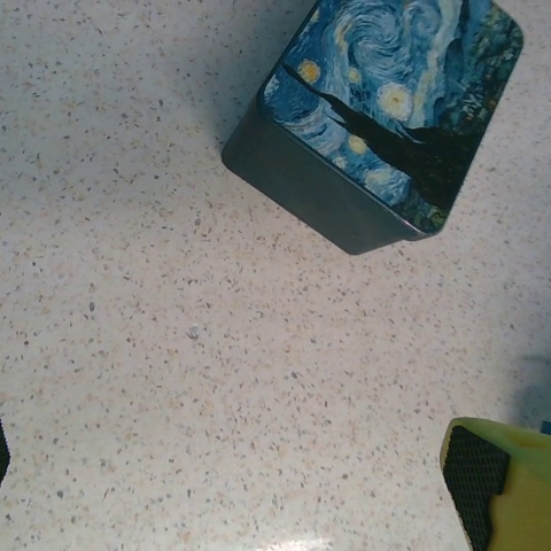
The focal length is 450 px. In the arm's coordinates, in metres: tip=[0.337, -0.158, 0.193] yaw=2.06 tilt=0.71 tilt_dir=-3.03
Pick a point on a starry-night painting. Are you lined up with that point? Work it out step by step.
Starry-night painting: pixel (389, 86)
Where the gripper would land if lowered straight down: (131, 385)
Gap right in the picture ≈ 0.131 m
Gap up in the picture ≈ 0.168 m
Picture right, in the arm's axes = (cos(yaw), sin(yaw)) = (cos(2.06), sin(2.06)) = (-0.470, 0.883)
Picture up, in the arm's axes = (-sin(yaw), cos(yaw)) = (-0.883, -0.470)
Move = gap right × picture right + gap up × picture up = 0.131 × (-0.470, 0.883) + 0.168 × (-0.883, -0.470) = (-0.210, 0.037) m
New position = tip + move = (0.337, -0.158) + (-0.210, 0.037) = (0.127, -0.121) m
Length of the move = √((-0.210)² + 0.037²) = 0.213 m
Lined up (within 0.02 m)? 0.213 ≥ 0.02, so no
